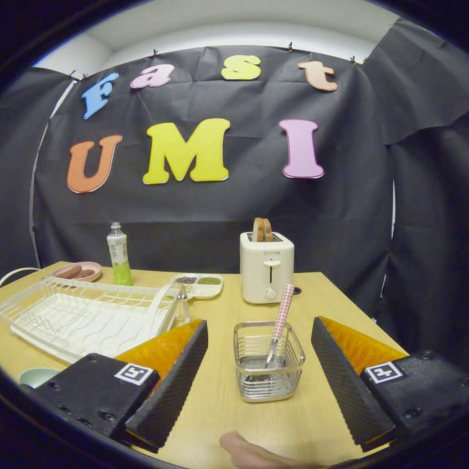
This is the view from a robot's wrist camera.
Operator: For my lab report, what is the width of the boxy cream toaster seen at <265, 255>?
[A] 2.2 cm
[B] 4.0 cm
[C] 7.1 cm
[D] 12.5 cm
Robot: [D] 12.5 cm
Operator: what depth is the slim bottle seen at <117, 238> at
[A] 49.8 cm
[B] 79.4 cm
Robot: [A] 49.8 cm
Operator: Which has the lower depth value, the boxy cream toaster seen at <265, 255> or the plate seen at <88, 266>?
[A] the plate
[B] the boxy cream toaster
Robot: [B] the boxy cream toaster
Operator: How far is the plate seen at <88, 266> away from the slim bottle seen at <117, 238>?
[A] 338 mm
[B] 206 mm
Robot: [A] 338 mm
